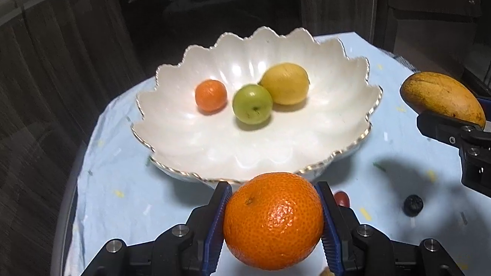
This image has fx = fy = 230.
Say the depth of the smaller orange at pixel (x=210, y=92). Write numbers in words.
twenty-nine centimetres
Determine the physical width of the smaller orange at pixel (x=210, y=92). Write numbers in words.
four centimetres
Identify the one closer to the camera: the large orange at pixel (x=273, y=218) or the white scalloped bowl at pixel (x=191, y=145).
the large orange
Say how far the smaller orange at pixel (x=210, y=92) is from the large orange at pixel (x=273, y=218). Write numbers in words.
twenty-four centimetres
